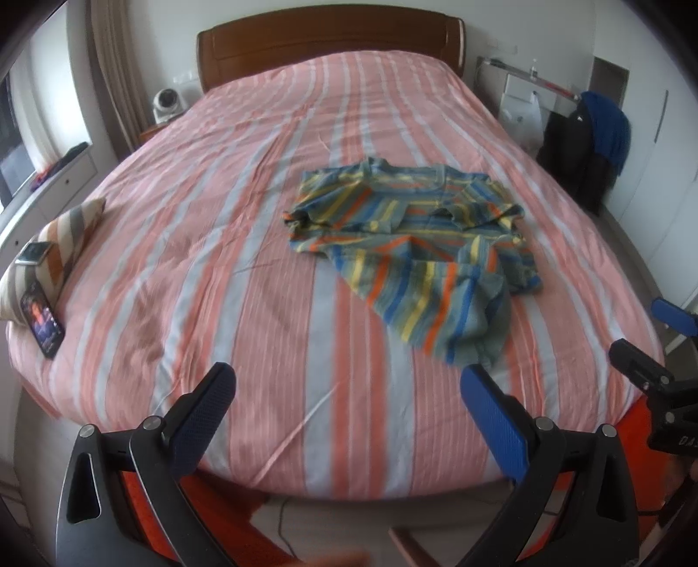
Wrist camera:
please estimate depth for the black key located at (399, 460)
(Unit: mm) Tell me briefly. I don't see a black key.
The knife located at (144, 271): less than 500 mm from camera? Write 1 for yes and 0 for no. I can't answer that: there isn't a knife in the photo.
